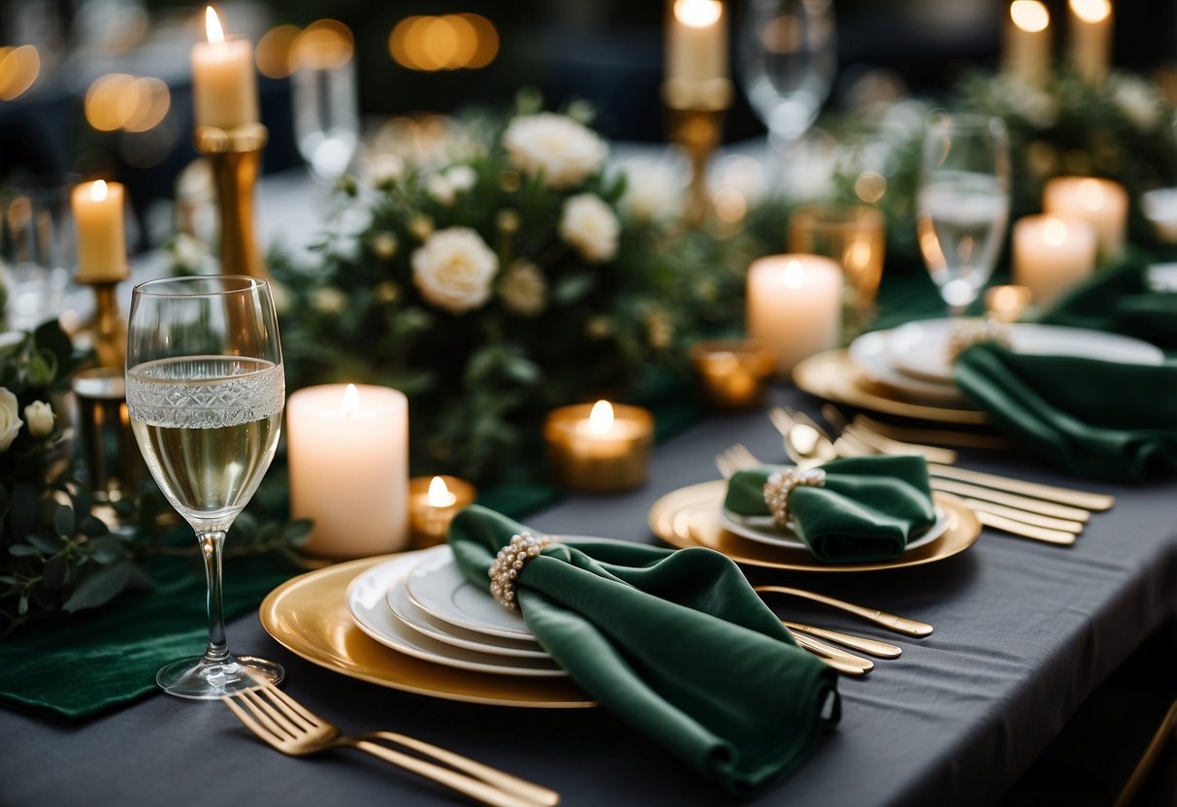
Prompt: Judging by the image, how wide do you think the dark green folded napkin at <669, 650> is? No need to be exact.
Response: 4 in

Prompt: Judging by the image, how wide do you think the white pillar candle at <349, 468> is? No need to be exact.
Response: 3 in

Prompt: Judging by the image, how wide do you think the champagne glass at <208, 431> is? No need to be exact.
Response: 3 in

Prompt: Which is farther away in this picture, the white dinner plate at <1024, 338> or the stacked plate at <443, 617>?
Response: the white dinner plate

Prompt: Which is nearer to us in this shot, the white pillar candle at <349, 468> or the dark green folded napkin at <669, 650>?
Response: the dark green folded napkin

